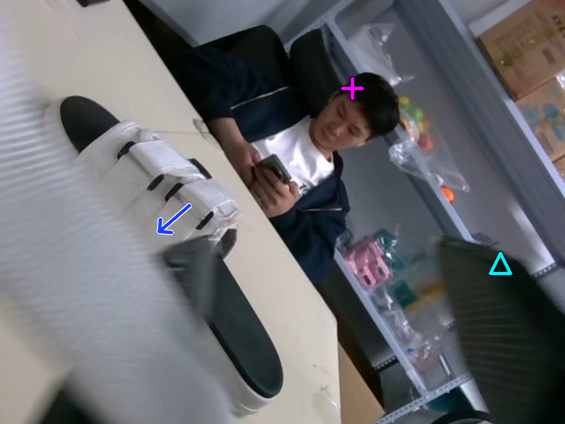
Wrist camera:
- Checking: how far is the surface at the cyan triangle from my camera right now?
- The depth is 85 millimeters.
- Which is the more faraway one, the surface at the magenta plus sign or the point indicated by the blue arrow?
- The surface at the magenta plus sign is further.
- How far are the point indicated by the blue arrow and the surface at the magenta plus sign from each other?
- They're about 940 millimeters apart.
